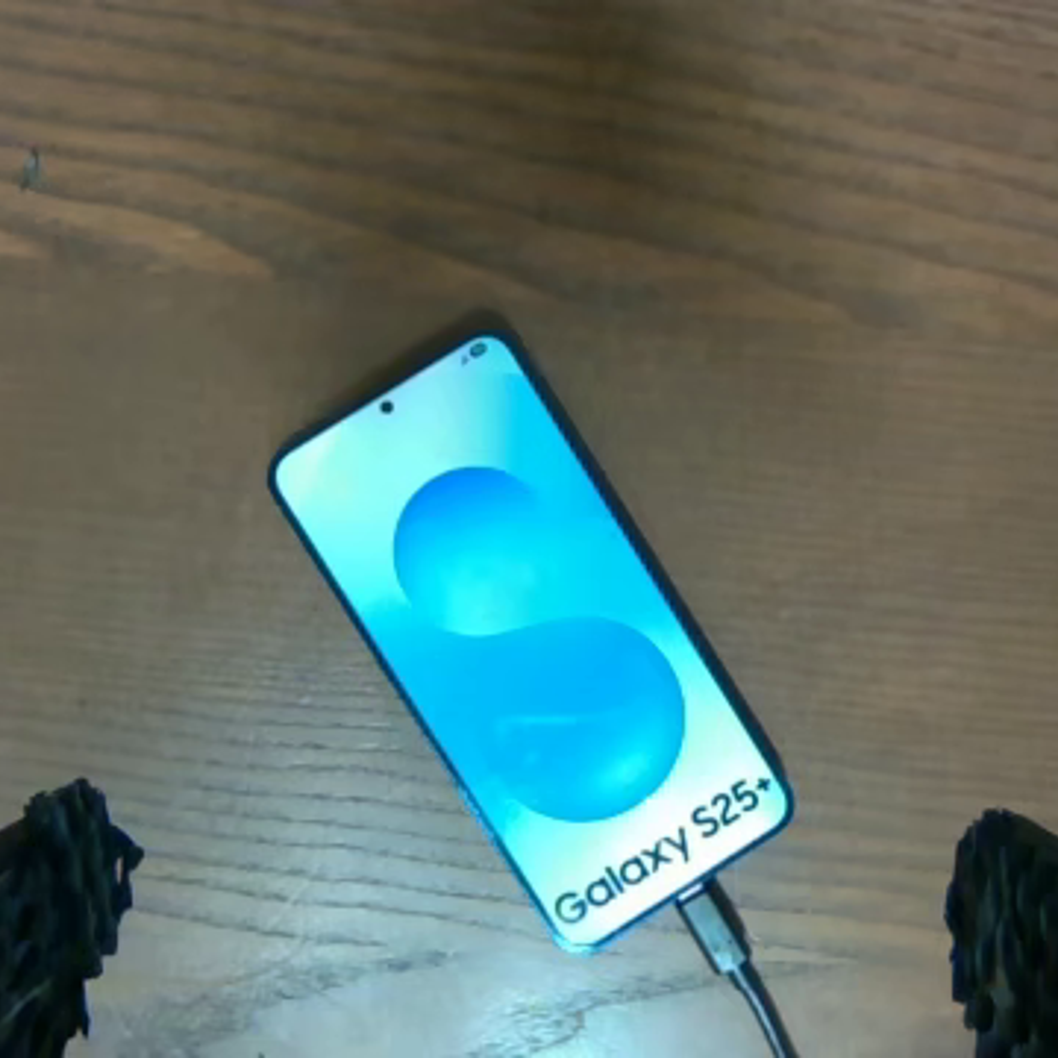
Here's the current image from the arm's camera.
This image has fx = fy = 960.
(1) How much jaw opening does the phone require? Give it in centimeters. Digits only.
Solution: 7.4
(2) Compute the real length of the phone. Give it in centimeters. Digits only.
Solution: 15.7
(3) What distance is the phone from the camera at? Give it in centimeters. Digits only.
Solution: 25.1
